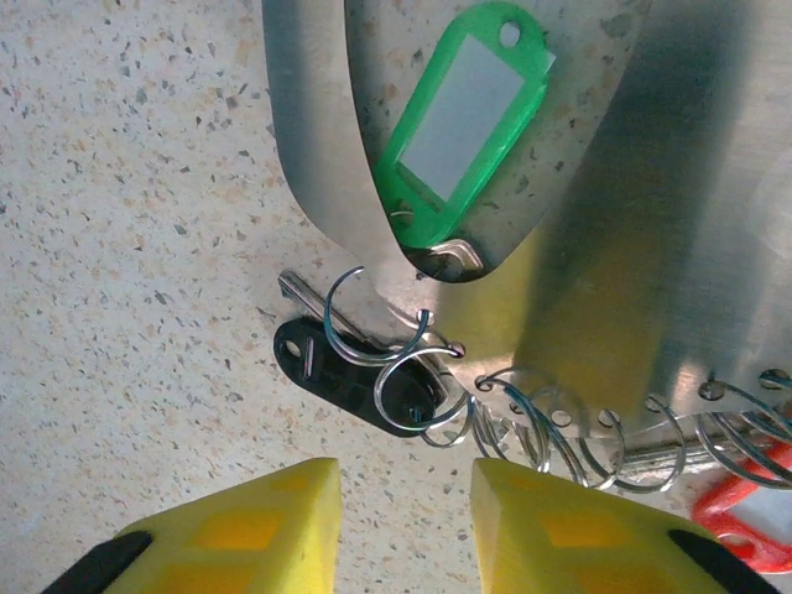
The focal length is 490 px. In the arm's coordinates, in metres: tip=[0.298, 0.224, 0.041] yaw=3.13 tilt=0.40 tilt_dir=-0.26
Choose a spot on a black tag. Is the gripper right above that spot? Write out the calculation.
Black tag: at (347, 378)
Going straight down, the gripper lands at: (451, 403)
Error right in the picture ≈ -0.028 m
Error up in the picture ≈ 0.003 m
Picture right, in the arm's axes = (cos(yaw), sin(yaw)) = (cos(3.13), sin(3.13)) = (-1.000, 0.012)
Picture up, in the arm's axes = (-sin(yaw), cos(yaw)) = (-0.012, -1.000)
Move = error right × picture right + error up × picture up = -0.028 × (-1.000, 0.012) + 0.003 × (-0.012, -1.000) = (0.028, -0.003) m
Goal = tip + move = (0.298, 0.224) + (0.028, -0.003) = (0.326, 0.221) m
Distance to move = √(0.028² + (-0.003)²) = 0.028 m
Lined up (within 0.02 m)? 0.028 ≥ 0.02, so no
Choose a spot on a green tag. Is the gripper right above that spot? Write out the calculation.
Green tag: at (460, 118)
Going straight down, the gripper lands at: (451, 403)
Error right in the picture ≈ 0.001 m
Error up in the picture ≈ 0.065 m
Picture right, in the arm's axes = (cos(yaw), sin(yaw)) = (cos(3.13), sin(3.13)) = (-1.000, 0.012)
Picture up, in the arm's axes = (-sin(yaw), cos(yaw)) = (-0.012, -1.000)
Move = error right × picture right + error up × picture up = 0.001 × (-1.000, 0.012) + 0.065 × (-0.012, -1.000) = (-0.002, -0.065) m
Goal = tip + move = (0.298, 0.224) + (-0.002, -0.065) = (0.296, 0.159) m
Distance to move = √((-0.002)² + (-0.065)²) = 0.065 m
Lined up (within 0.02 m)? 0.065 ≥ 0.02, so no
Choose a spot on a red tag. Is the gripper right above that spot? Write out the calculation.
Red tag: at (743, 505)
Going straight down, the gripper lands at: (451, 403)
Error right in the picture ≈ 0.063 m
Error up in the picture ≈ -0.011 m
Picture right, in the arm's axes = (cos(yaw), sin(yaw)) = (cos(3.13), sin(3.13)) = (-1.000, 0.012)
Picture up, in the arm's axes = (-sin(yaw), cos(yaw)) = (-0.012, -1.000)
Move = error right × picture right + error up × picture up = 0.063 × (-1.000, 0.012) + (-0.011) × (-0.012, -1.000) = (-0.063, 0.012) m
Goal = tip + move = (0.298, 0.224) + (-0.063, 0.012) = (0.235, 0.236) m
Distance to move = √((-0.063)² + 0.012²) = 0.064 m
Lined up (within 0.02 m)? 0.064 ≥ 0.02, so no
